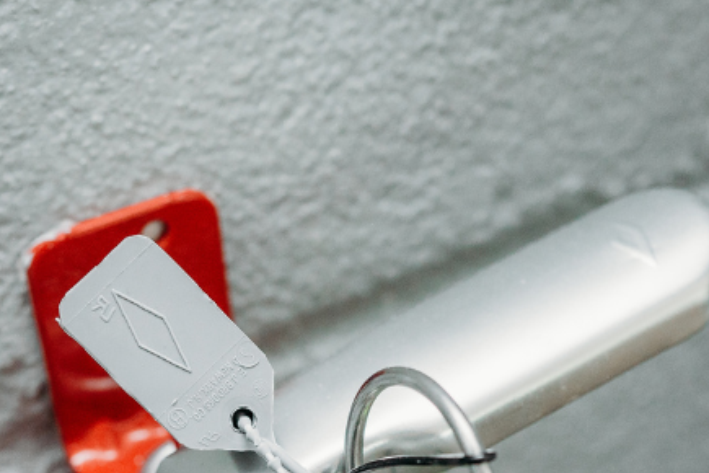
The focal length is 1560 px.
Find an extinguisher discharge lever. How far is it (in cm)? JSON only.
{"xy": [476, 361], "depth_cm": 26.5}
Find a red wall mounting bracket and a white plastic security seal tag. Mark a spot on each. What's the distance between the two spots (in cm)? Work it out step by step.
Red wall mounting bracket: at (75, 374), depth ≈ 29.4 cm
White plastic security seal tag: at (171, 346), depth ≈ 24.9 cm
Gap in the image plane ≈ 2.4 cm
Depth gap = 29.4 − 24.9 = 4.5 cm
Straight-line distance = √(gap in the image plane² + depth gap²) = √(2.4² + 4.5²) = 5.1 cm
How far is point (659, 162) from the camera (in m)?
0.36
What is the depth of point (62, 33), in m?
0.27
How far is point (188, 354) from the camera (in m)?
0.25
